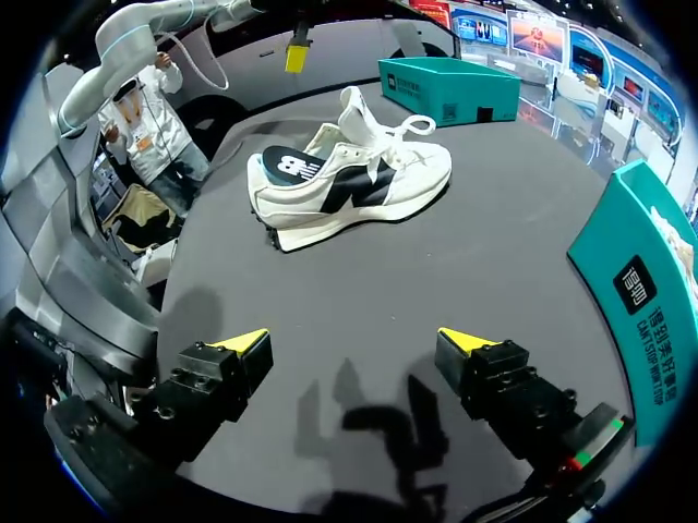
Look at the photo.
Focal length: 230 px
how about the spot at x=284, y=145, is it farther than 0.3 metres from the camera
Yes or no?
yes
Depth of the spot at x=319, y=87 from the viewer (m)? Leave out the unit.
2.062
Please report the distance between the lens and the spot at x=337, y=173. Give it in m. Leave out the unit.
0.245
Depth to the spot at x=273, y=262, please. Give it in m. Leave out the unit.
0.298
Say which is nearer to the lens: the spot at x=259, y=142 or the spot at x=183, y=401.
spot at x=183, y=401
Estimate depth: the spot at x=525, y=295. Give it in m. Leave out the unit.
0.206
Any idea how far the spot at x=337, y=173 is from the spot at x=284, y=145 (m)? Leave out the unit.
0.380
